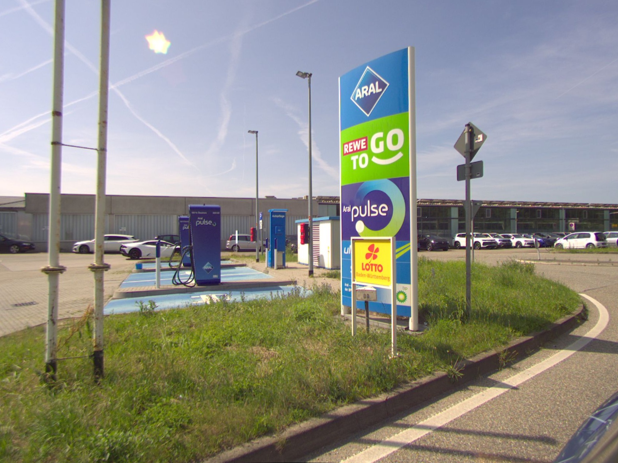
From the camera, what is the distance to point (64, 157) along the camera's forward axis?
127 inches

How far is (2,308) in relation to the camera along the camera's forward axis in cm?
893

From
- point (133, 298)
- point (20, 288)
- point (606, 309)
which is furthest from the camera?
point (20, 288)

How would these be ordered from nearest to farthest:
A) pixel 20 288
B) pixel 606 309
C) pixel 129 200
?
pixel 606 309 → pixel 20 288 → pixel 129 200

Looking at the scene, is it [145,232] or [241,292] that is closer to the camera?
[241,292]

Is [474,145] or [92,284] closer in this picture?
[474,145]

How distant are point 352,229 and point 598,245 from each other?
31.7 metres

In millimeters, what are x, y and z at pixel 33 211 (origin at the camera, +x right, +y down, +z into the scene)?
(-21796, -1541, 29465)

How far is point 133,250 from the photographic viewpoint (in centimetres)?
2366

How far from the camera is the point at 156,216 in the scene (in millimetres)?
32654

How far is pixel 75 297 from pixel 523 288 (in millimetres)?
10928

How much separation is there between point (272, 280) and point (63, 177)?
823 centimetres

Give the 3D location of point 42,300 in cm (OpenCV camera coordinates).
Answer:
(-707, 178, 992)

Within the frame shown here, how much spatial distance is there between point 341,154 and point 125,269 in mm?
14248

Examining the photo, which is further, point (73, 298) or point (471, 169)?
point (73, 298)

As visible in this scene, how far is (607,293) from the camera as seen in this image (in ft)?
31.6

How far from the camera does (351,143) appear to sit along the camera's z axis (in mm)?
6109

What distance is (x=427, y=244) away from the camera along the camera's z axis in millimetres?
36577

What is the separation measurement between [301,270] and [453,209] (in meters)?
33.2

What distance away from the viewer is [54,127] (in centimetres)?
317

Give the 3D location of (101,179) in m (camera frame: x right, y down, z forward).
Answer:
(-1.88, -0.46, 3.39)

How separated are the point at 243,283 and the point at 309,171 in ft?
12.8

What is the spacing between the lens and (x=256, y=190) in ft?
60.0
